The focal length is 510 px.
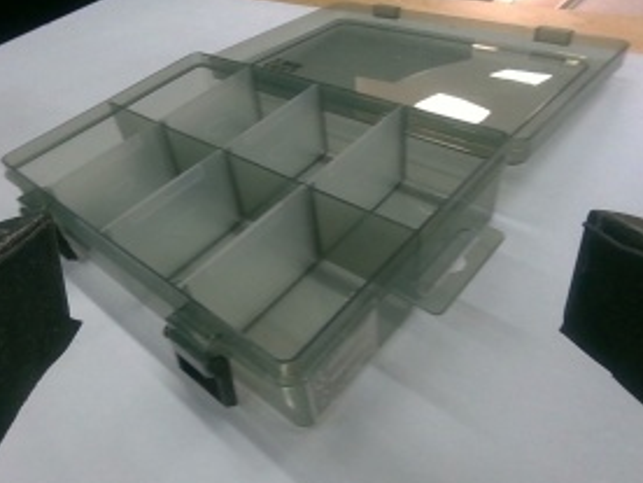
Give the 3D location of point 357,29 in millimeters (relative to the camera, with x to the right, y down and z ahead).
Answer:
(27, -162, 389)

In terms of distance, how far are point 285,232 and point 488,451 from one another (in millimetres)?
99

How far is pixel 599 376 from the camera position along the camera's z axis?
17.0 cm

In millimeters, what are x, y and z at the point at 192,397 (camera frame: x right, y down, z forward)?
(-47, 56, 179)

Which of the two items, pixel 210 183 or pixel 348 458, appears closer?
pixel 348 458

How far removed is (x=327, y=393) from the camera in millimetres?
160

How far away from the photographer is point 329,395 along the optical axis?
16.3 cm

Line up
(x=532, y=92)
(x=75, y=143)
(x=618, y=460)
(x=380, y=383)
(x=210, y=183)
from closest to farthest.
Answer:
(x=618, y=460), (x=380, y=383), (x=210, y=183), (x=75, y=143), (x=532, y=92)

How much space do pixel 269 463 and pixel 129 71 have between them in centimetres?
34.8

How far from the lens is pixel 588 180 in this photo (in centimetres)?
23.9

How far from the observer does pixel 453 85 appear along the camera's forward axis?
314 mm

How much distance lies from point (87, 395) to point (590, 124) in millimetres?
267

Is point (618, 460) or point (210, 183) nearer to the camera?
point (618, 460)

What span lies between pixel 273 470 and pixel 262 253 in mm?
73

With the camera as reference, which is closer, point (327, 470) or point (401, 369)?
point (327, 470)

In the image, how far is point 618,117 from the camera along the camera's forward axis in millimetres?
270

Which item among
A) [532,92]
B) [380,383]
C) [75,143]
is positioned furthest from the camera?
[532,92]

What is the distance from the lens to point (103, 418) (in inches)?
6.92

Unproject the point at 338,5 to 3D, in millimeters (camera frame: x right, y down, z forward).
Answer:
(14, -201, 432)

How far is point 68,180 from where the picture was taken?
21.6cm

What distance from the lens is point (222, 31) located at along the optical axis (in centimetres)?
43.1

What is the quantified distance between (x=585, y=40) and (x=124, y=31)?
1.271 ft

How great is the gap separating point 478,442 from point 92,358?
0.14m
